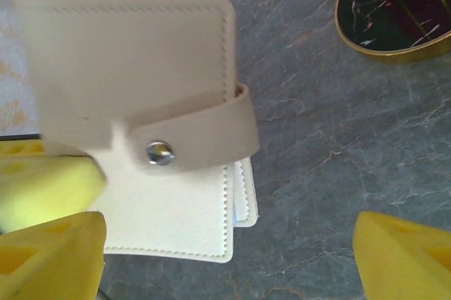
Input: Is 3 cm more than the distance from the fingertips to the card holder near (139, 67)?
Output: no
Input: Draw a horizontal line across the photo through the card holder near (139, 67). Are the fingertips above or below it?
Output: below
